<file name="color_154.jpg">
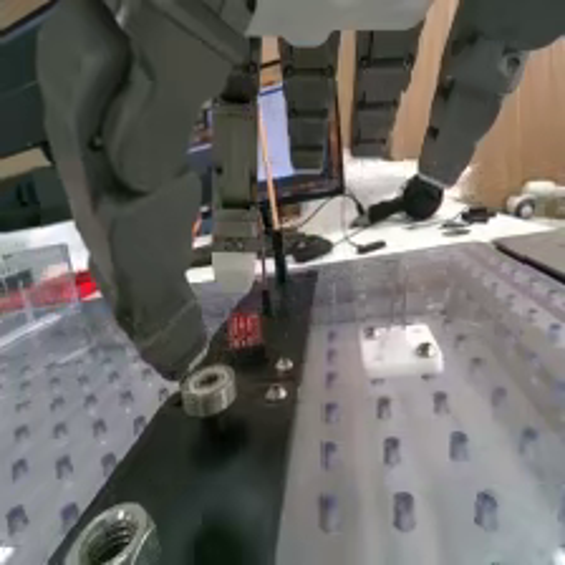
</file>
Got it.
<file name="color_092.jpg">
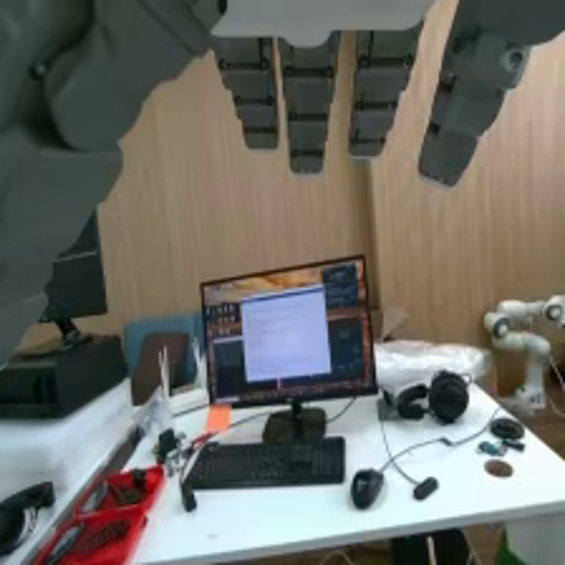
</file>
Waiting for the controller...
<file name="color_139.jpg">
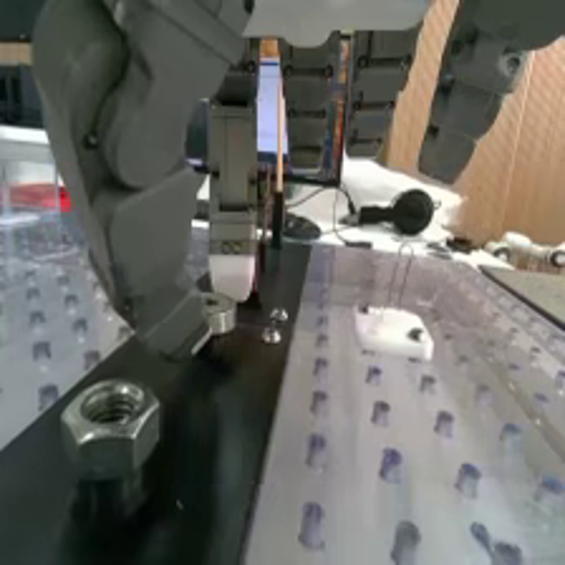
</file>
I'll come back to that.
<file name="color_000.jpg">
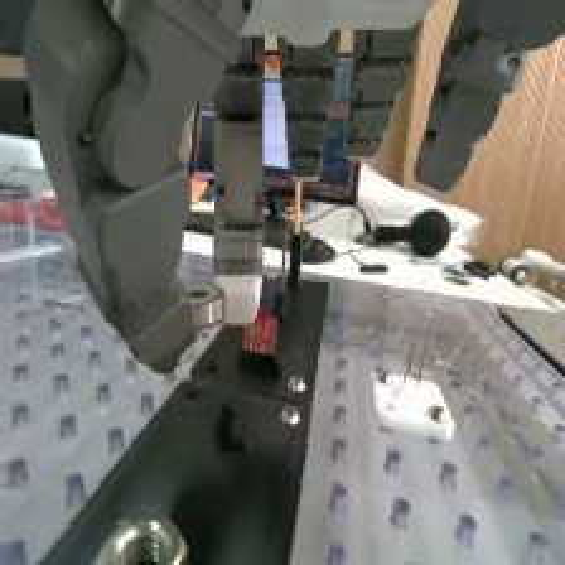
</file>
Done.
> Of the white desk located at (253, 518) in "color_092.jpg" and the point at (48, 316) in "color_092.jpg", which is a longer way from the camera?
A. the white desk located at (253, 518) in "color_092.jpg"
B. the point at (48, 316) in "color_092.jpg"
B
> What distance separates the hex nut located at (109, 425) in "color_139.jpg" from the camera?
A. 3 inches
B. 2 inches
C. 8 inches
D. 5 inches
A
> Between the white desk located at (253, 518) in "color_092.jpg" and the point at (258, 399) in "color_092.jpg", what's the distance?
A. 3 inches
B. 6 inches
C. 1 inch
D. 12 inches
D
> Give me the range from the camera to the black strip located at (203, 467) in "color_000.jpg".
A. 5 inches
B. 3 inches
A
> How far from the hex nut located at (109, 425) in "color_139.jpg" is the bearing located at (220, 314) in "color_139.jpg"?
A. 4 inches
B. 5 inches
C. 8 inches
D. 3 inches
D
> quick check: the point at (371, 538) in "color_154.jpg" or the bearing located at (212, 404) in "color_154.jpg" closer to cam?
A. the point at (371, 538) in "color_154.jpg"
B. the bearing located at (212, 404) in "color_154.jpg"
A
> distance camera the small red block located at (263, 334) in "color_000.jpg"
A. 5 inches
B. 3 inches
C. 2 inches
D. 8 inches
D
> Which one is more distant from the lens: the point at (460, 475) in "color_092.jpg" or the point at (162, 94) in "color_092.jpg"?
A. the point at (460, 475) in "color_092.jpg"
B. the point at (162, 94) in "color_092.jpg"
B
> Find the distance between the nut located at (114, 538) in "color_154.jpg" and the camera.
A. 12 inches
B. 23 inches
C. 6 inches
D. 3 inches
D
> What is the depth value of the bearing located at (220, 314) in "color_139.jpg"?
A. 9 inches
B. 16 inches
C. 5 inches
C
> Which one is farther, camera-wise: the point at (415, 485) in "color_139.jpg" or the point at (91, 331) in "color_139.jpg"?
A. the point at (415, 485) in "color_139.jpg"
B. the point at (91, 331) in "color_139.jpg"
B
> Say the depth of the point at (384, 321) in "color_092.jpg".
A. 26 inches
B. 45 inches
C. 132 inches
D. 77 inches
D
